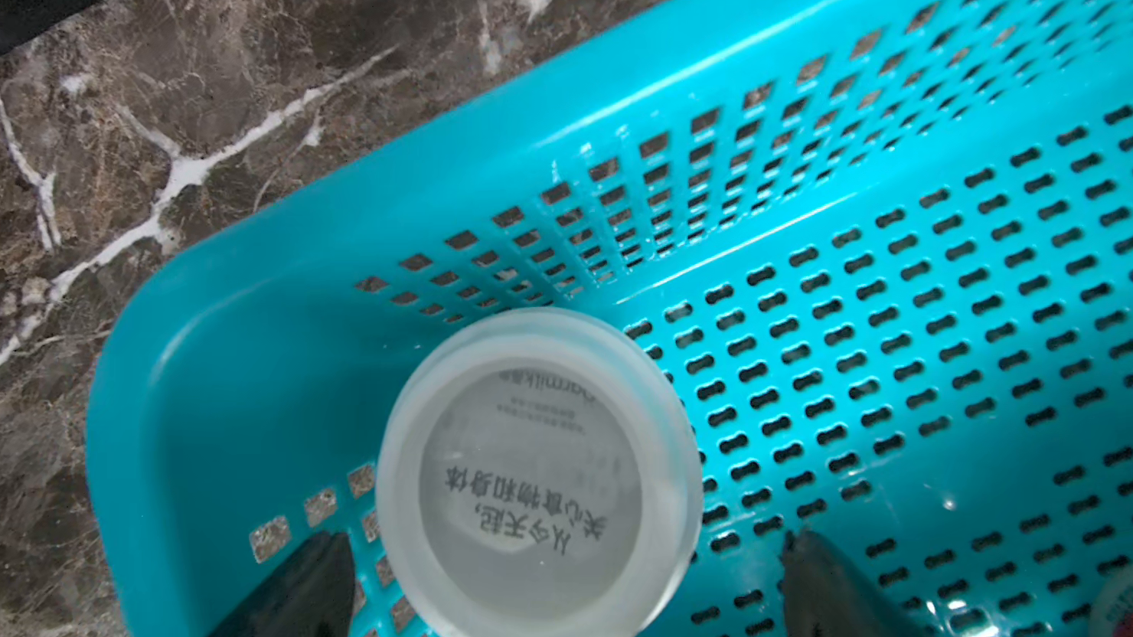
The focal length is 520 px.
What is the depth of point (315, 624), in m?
0.083
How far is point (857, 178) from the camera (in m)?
0.169
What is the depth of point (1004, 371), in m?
0.165
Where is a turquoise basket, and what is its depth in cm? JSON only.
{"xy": [919, 182], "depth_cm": 17.1}
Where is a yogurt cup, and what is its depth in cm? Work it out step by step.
Pixel: (541, 469)
Opposite edges: (417, 370), (659, 612)
Span in pixels = √((659 − 417)² + (612 − 370)²) = 342 px
Actual span ≈ 6.7 cm
Distance from the camera = focal length × actual span / span in pixels = 520 × 6.7 / 342 = 10.2 cm
